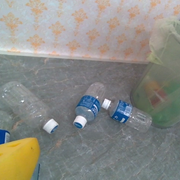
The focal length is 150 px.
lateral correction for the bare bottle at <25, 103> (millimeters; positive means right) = -200
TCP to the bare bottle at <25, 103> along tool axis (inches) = 8.9
